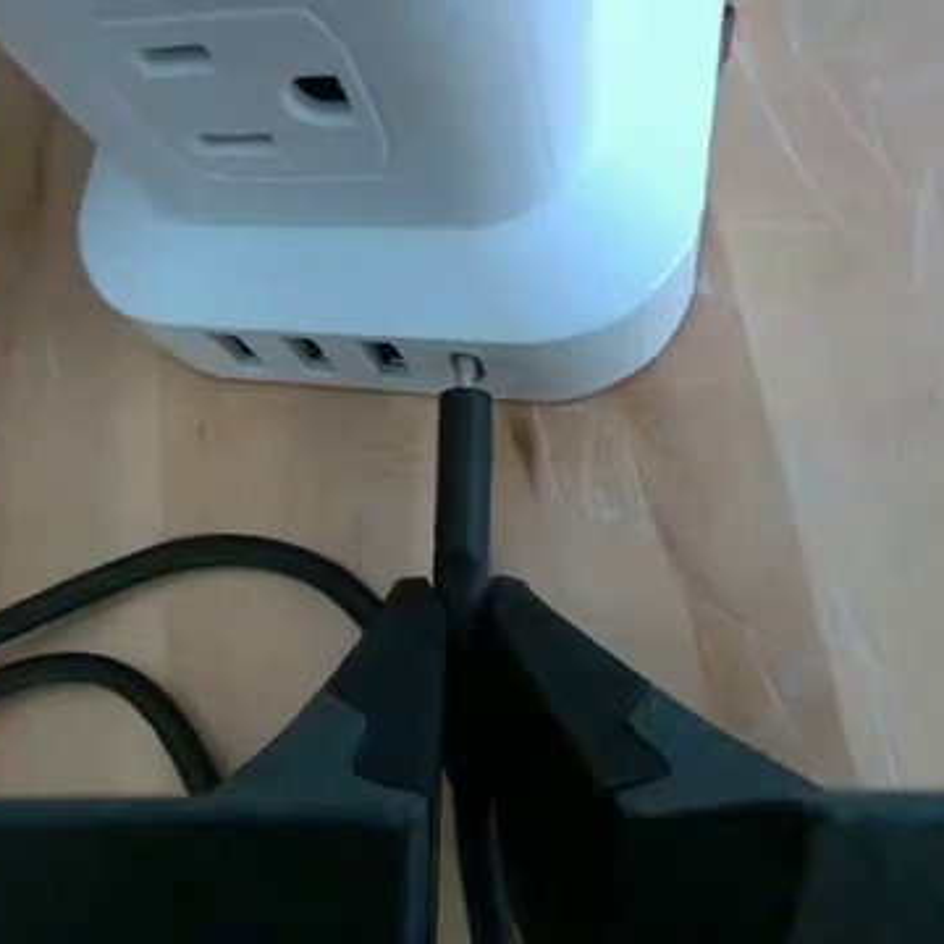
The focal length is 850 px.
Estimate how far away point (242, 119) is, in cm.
8.6
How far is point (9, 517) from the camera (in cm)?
13.2
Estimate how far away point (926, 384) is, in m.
0.100
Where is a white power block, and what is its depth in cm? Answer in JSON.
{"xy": [397, 187], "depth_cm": 9.2}
